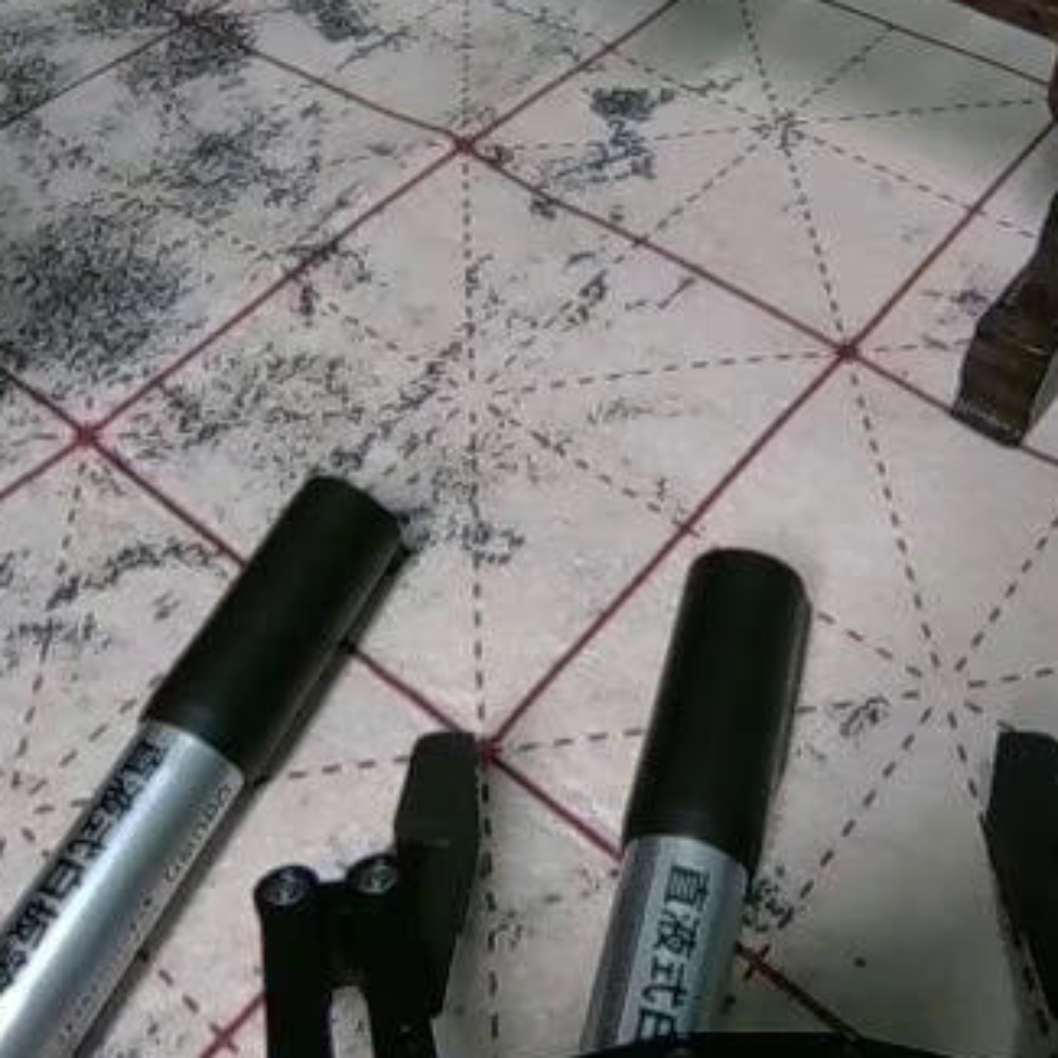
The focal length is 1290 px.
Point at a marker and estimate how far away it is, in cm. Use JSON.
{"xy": [222, 711], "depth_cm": 18.3}
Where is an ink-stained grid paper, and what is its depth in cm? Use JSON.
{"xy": [529, 213], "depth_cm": 27.5}
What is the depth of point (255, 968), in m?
0.174
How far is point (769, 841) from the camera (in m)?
0.184
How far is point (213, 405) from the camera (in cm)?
24.1
